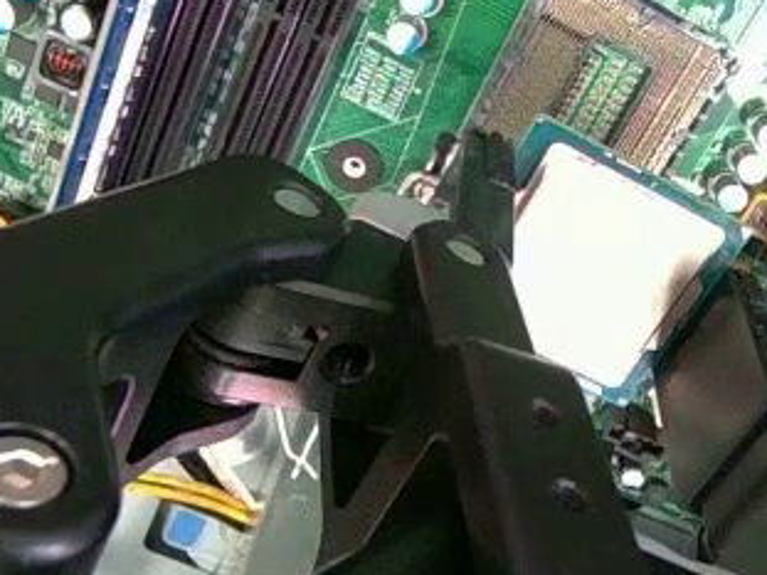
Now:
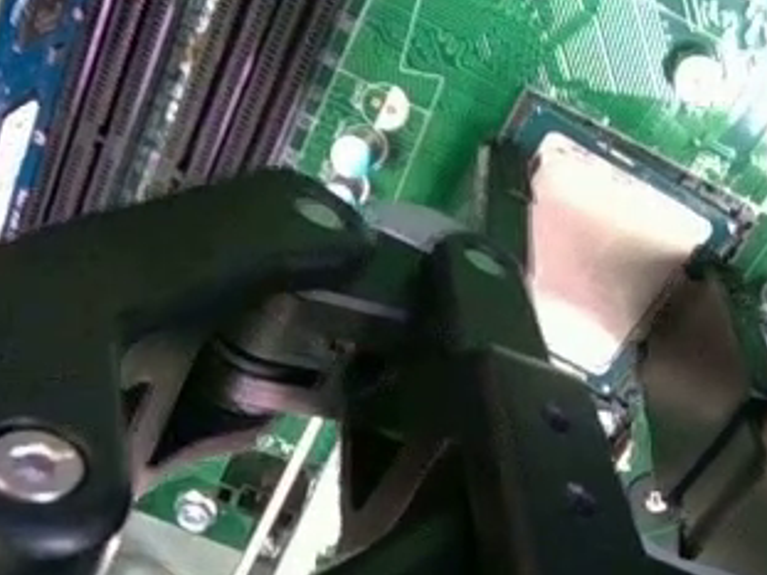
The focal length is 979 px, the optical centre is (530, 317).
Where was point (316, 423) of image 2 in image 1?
hidden
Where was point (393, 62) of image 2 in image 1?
out of view
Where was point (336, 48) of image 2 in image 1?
out of view
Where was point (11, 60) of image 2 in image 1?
out of view
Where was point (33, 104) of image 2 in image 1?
out of view
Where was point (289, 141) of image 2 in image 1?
out of view
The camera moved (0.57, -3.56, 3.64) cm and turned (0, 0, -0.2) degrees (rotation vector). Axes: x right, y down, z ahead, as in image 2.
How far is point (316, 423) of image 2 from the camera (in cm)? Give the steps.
Match in image 1: hidden, so can't triangulate
Depth ~ 17.6 cm
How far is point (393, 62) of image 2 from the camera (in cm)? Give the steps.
Match in image 1: out of view, so can't triangulate
Depth ~ 14.7 cm
